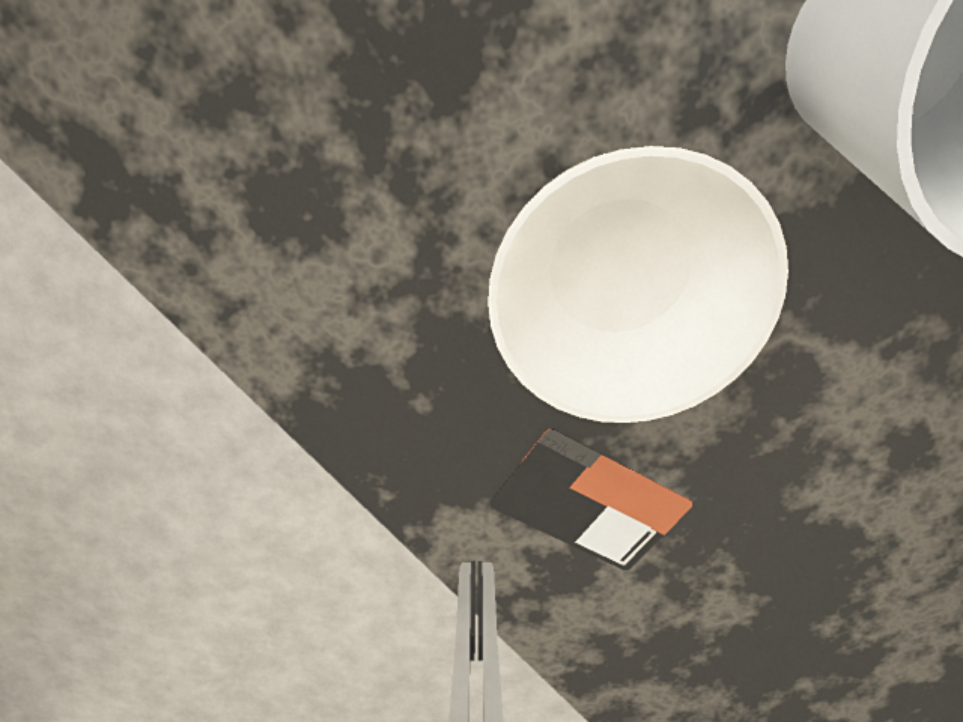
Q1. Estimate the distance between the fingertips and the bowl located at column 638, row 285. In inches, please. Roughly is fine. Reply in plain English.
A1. The gap from the gripper tips to the bowl located at column 638, row 285 is around 7 in.

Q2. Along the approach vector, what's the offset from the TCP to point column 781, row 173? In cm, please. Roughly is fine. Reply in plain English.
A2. The approach depth from the fingertips to point column 781, row 173 is about 16 cm.

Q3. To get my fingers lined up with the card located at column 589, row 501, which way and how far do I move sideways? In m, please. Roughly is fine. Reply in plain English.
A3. I need to move sideways to line up with the card located at column 589, row 501, and the move is 0.05 m right.

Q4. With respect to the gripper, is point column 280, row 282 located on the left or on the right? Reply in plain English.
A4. To center on point column 280, row 282, the arm must translate left.

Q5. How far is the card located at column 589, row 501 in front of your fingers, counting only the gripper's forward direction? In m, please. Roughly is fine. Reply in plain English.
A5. In the gripper's forward direction, the gap from the tips to the card located at column 589, row 501 measures 0.15 m.

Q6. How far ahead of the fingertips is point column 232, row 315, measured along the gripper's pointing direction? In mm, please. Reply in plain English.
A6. In the pointing direction, the distance still to close between the jaws and point column 232, row 315 is 157 mm.

